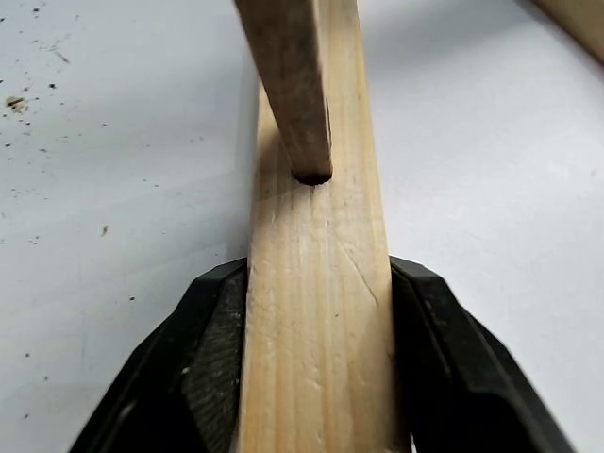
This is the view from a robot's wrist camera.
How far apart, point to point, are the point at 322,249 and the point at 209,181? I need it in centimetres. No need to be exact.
~6 centimetres
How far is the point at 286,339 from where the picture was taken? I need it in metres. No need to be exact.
~0.07 metres
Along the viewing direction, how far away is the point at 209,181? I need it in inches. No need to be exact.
~5 inches
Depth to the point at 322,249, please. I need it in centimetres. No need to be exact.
~8 centimetres
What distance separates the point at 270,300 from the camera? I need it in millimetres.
~77 millimetres
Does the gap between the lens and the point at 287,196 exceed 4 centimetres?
yes
